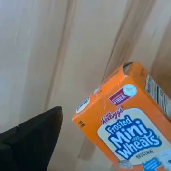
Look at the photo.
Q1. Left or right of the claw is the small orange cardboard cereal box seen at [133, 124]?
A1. Right, judging by the image.

